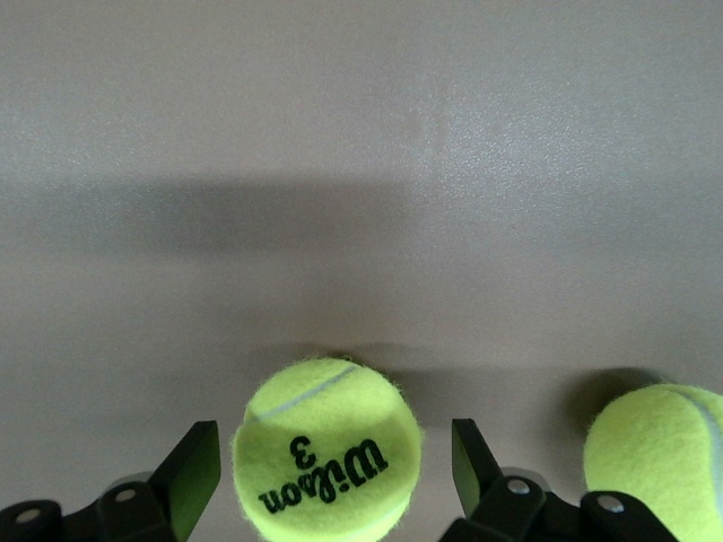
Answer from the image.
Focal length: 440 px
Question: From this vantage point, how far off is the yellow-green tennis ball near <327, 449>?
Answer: Close to 5.4 in.

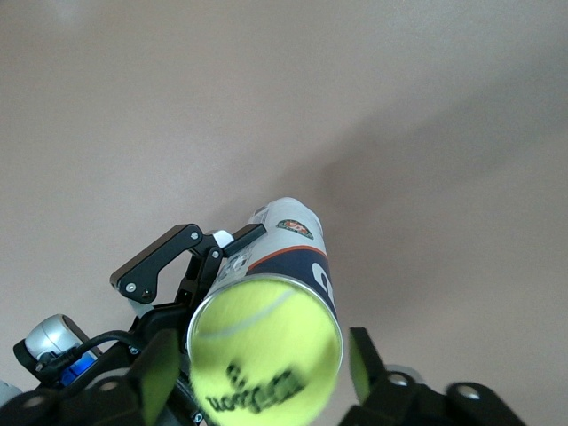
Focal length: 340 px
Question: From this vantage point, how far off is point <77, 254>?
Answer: Close to 21.1 in.

